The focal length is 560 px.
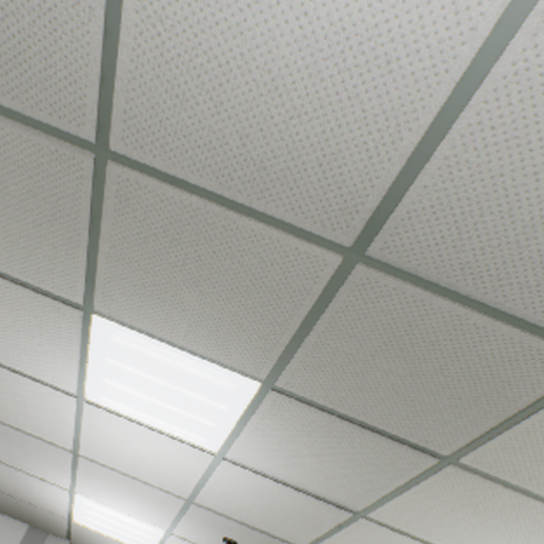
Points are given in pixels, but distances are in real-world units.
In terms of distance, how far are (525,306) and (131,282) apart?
5.22 feet

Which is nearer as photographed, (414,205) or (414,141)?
(414,141)

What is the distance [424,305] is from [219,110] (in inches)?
41.1

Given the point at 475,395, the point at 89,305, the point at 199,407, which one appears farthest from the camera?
the point at 199,407

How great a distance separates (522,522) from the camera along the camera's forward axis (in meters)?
3.14

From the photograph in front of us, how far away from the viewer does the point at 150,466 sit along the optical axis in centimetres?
395

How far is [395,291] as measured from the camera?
7.19 feet

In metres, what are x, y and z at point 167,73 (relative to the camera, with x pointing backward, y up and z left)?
(-1.79, 0.60, 0.33)

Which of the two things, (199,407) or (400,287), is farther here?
(199,407)

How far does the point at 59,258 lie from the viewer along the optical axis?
2.53 metres

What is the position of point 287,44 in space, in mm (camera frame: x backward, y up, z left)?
(-1660, 617, -29)

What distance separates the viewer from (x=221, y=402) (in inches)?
120

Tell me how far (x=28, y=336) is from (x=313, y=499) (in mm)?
2127

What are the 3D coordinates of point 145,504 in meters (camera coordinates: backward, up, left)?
(-4.58, -2.06, 1.12)

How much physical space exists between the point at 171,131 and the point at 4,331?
191cm

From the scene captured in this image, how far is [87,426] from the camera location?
3.75 meters

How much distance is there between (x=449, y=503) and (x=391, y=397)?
3.36 feet

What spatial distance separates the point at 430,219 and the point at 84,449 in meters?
3.28

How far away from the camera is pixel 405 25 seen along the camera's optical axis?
1.57 m

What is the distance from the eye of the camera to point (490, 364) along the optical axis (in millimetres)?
2340

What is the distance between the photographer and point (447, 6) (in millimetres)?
1523

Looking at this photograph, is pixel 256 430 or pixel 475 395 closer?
pixel 475 395

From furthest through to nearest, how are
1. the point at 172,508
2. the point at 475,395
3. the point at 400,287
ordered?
the point at 172,508
the point at 475,395
the point at 400,287
